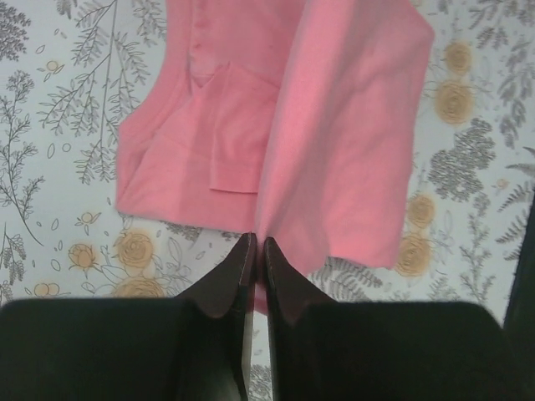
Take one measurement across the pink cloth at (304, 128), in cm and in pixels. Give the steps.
Actual span ≈ 22.5 cm
Opposite edges: (143, 102), (412, 146)
Apparent span = sqrt((412 - 143)^2 + (146 - 102)^2) = 273 px
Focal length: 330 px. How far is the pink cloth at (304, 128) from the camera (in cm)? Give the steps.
Distance = focal length * actual span / apparent span = 330 * 22.5 / 273 = 27.2 cm
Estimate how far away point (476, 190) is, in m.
0.307
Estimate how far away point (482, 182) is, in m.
0.308
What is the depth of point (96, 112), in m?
0.250
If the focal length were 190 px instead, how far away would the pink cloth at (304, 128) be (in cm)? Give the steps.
Distance = focal length * actual span / apparent span = 190 * 22.5 / 273 = 15.7 cm
